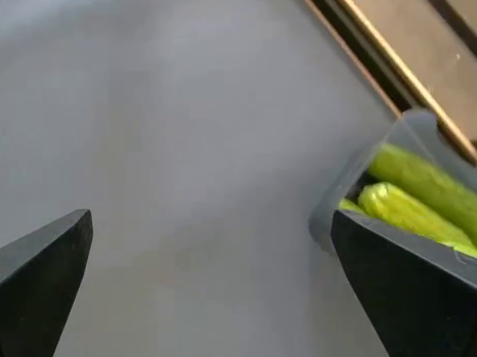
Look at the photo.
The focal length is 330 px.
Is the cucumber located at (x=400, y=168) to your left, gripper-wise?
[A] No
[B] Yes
A
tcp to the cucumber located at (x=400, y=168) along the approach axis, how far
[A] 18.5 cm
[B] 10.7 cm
A
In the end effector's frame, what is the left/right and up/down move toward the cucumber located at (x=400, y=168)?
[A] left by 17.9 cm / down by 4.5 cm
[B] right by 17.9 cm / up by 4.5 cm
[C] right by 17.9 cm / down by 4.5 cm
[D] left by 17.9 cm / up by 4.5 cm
C
